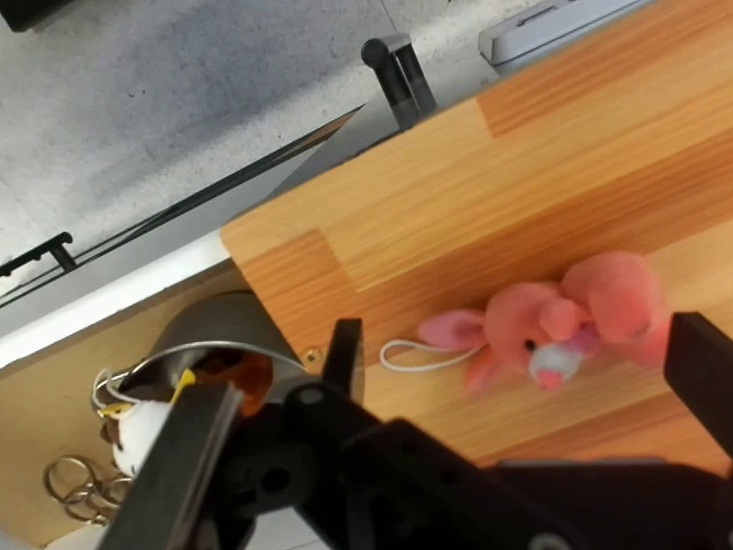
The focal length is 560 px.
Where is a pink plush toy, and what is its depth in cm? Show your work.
Pixel: (546, 325)
Edge pixels: (441, 348), (665, 302)
Size in the image = sqrt((665 - 441)^2 + (348 - 302)^2) = 229 px
Real size ≈ 8.0 cm
Distance from the camera = focal length * real size / size in the image = 560 * 8.0 / 229 = 19.6 cm
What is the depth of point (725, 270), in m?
0.20
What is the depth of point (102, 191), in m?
0.82
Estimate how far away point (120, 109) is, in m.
0.78
